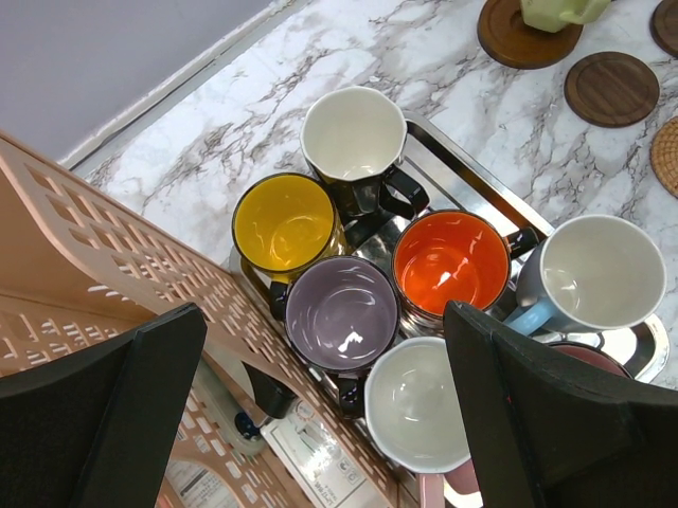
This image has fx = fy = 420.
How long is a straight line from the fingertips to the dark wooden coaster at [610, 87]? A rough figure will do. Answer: around 44 cm
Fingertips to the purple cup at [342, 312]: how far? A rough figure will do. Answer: around 24 cm
